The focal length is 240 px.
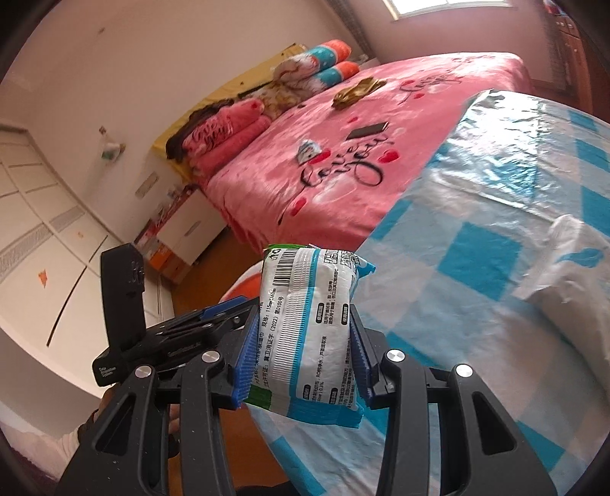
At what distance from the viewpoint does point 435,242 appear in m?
0.171

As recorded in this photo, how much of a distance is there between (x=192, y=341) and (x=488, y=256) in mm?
223

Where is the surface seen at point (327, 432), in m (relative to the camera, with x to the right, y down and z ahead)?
(0.014, 0.121, 0.124)

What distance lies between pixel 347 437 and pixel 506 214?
0.687 ft

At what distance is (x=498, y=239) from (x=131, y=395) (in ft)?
0.759

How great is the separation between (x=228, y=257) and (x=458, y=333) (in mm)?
1620

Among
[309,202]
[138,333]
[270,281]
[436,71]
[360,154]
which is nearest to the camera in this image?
[270,281]

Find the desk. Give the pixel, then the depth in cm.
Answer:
(477, 248), 14.6 cm

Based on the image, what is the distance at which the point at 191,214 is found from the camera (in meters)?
1.652

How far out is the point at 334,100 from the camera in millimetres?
944

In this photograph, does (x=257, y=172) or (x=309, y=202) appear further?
(x=257, y=172)

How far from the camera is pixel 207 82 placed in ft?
5.351

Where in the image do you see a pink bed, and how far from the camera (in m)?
[343, 198], 0.443 m

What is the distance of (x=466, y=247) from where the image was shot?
0.499ft

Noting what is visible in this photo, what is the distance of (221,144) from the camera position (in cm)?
141.5

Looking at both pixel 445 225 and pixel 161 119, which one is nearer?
pixel 445 225

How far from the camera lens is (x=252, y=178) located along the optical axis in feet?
2.956

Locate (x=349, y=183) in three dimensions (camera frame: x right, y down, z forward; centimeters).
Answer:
(8.8, -14.4, 47.2)

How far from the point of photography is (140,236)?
157.6cm
